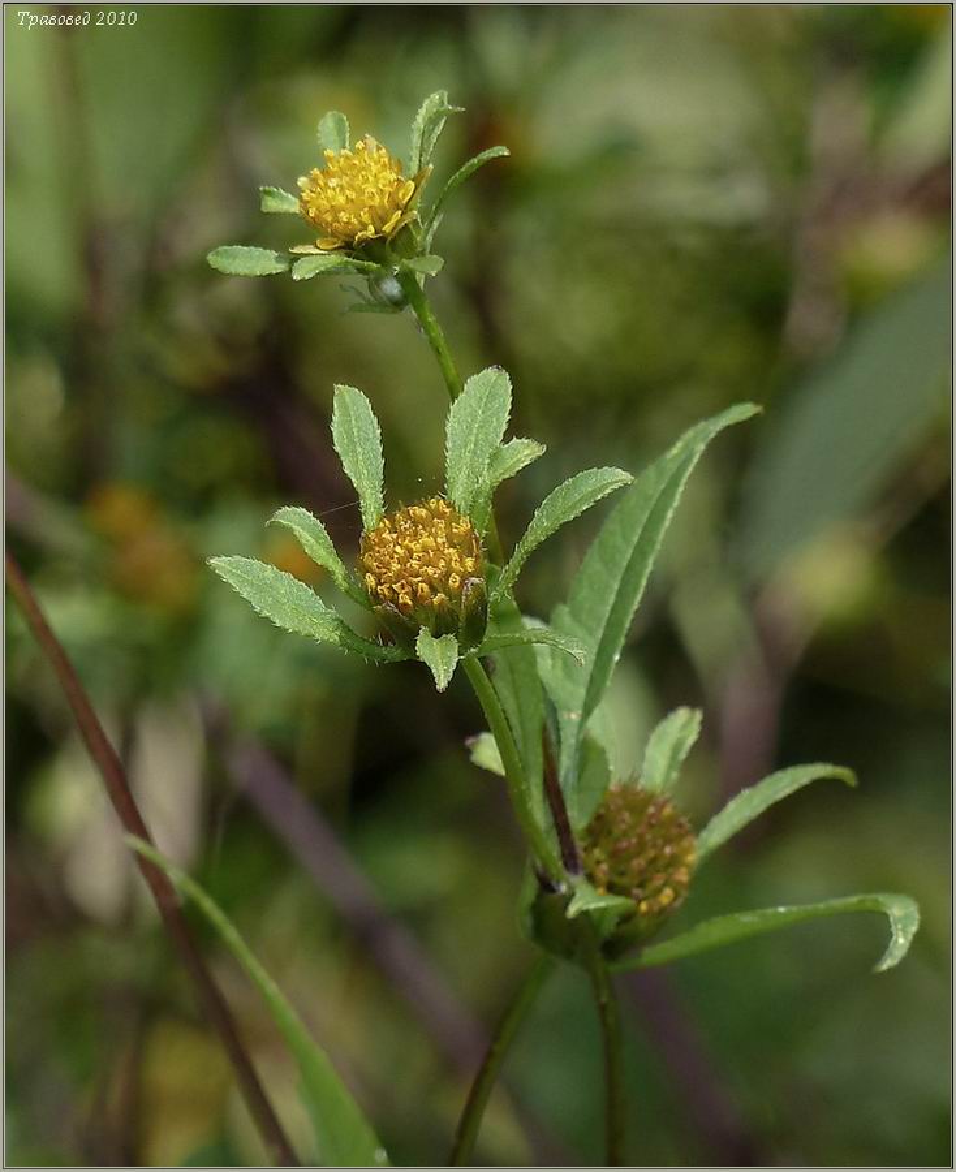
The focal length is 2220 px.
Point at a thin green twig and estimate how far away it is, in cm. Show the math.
Location: (512, 766)
Edge pixels: (470, 656), (556, 880)
Size in the image = sqrt((556 - 470)^2 + (880 - 656)^2) = 240 px
Physical size: about 2.2 cm
Distance from the camera = focal length * physical size / size in the image = 2220 * 2.2 / 240 = 20.4 cm
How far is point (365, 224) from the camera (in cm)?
20.8
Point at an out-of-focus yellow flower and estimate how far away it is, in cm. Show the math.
Location: (358, 195)
Edge pixels: (304, 216), (430, 168)
Size in the image = sqrt((430 - 304)^2 + (216 - 168)^2) = 135 px
Physical size: about 1.3 cm
Distance from the camera = focal length * physical size / size in the image = 2220 * 1.3 / 135 = 21.4 cm
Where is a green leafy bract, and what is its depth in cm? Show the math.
Location: (621, 578)
Edge pixels: (562, 779), (733, 406)
Size in the image = sqrt((733 - 562)^2 + (779 - 406)^2) = 410 px
Physical size: about 4.2 cm
Distance from the camera = focal length * physical size / size in the image = 2220 * 4.2 / 410 = 22.7 cm
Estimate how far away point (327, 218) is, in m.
0.209
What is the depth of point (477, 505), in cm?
20.6
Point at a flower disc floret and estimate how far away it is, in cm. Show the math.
Location: (640, 854)
Edge pixels: (624, 785), (655, 930)
Size in the image = sqrt((655 - 624)^2 + (930 - 785)^2) = 148 px
Physical size: about 1.5 cm
Distance from the camera = focal length * physical size / size in the image = 2220 * 1.5 / 148 = 22.5 cm
